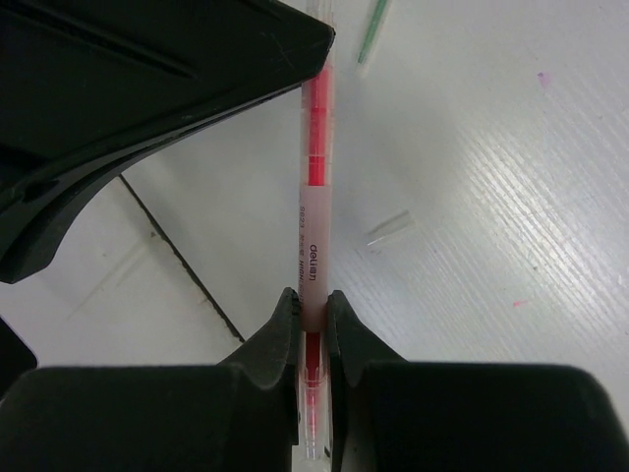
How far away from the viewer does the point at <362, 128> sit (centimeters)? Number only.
24.1
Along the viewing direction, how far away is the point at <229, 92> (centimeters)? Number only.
9.4
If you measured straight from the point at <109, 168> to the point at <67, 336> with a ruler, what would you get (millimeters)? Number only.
313
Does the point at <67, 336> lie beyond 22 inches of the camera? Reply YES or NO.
NO
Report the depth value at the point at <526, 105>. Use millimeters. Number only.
212
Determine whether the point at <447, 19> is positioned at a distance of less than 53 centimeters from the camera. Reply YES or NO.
YES
